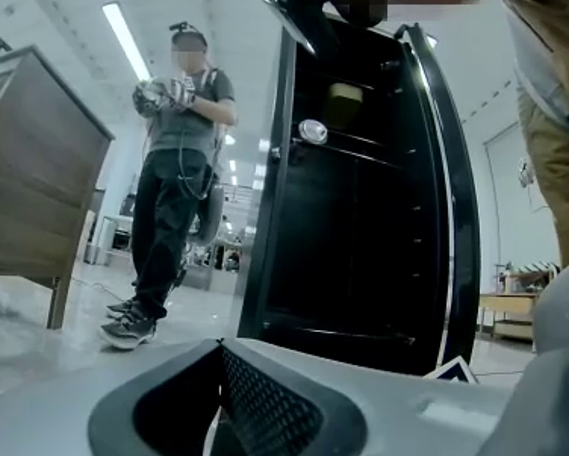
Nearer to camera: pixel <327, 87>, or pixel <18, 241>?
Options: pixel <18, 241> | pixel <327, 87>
pixel <18, 241>
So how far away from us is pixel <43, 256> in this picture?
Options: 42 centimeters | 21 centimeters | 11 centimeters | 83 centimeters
42 centimeters
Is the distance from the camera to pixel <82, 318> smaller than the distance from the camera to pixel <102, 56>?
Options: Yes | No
Yes
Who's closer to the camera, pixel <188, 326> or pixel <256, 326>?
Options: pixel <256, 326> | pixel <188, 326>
pixel <256, 326>
